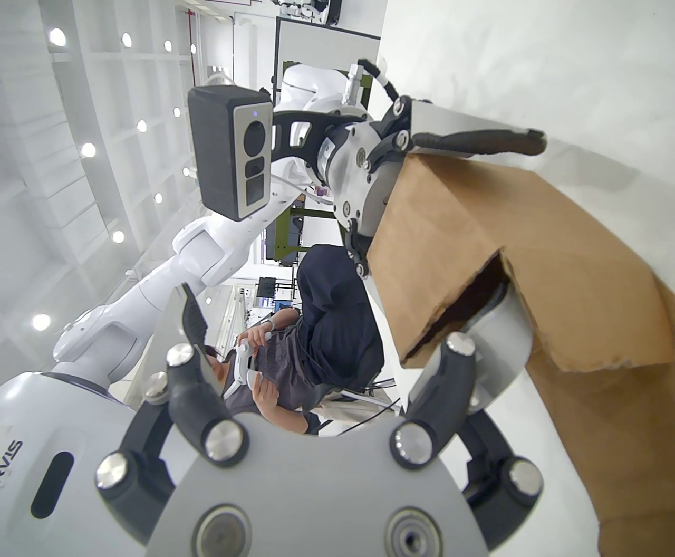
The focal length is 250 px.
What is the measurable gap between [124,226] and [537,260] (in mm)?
6064

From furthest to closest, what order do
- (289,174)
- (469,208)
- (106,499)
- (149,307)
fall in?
(149,307)
(289,174)
(469,208)
(106,499)

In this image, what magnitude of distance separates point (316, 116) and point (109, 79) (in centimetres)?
596.7

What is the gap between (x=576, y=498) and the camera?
101 millimetres

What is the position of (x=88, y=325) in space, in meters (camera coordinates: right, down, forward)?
(-0.430, 0.100, 0.423)

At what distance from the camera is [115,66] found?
3.83m

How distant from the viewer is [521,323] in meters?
0.07

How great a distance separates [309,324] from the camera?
3.040 ft

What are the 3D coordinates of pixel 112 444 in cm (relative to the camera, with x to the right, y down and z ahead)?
(-28.9, 23.2, 30.7)

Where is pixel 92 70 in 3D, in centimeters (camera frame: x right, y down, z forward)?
(-368.7, -310.2, 346.6)

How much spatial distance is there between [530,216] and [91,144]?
5840mm

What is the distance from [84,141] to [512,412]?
6020 millimetres

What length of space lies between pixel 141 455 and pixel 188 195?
24.601ft

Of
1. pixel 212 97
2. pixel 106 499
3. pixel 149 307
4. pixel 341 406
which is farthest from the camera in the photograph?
pixel 341 406

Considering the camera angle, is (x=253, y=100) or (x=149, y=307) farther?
(x=149, y=307)

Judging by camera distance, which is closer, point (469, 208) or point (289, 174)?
point (469, 208)

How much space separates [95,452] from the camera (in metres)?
0.29

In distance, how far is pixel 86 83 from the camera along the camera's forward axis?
3430 mm

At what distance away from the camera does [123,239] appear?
15.178 ft

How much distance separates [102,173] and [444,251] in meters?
5.85

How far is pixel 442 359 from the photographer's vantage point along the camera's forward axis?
71 millimetres

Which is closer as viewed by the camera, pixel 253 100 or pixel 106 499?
pixel 106 499

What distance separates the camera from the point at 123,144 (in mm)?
4306
